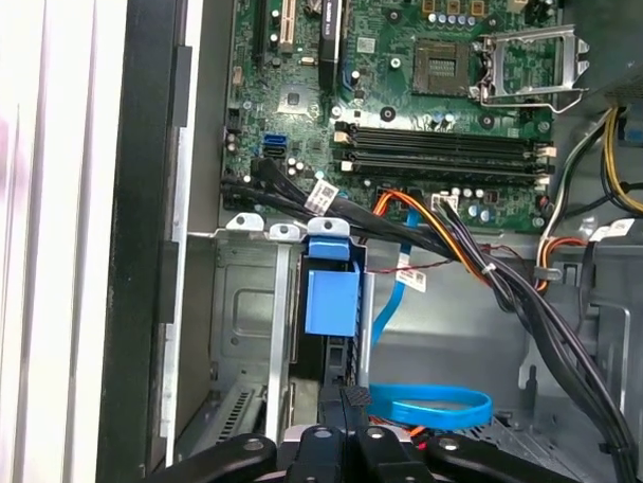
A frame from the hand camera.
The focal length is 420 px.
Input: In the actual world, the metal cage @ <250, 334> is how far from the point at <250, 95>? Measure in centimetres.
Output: 18.2 cm
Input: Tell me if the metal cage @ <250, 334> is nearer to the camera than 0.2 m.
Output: No
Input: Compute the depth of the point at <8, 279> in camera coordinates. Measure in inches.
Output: 12.9 in
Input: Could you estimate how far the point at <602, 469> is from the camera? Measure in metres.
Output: 0.247 m
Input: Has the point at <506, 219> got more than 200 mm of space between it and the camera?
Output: Yes
